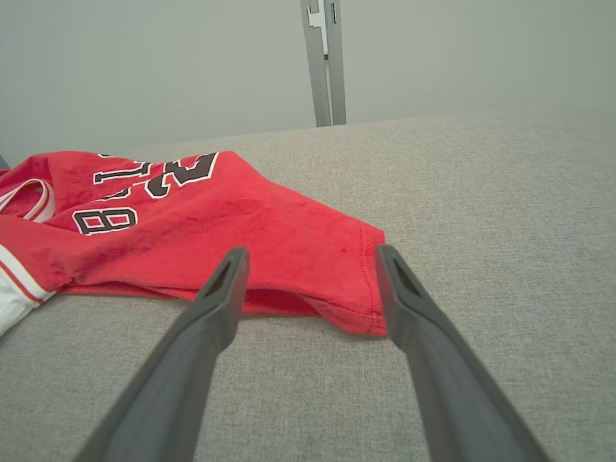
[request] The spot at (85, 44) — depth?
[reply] 707 mm
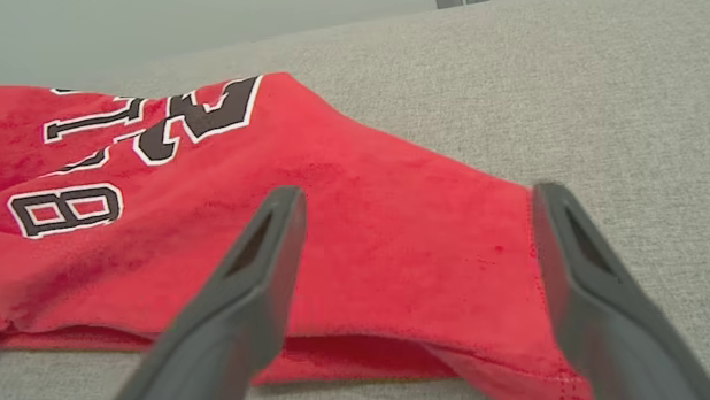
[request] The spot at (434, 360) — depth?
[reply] 204 mm
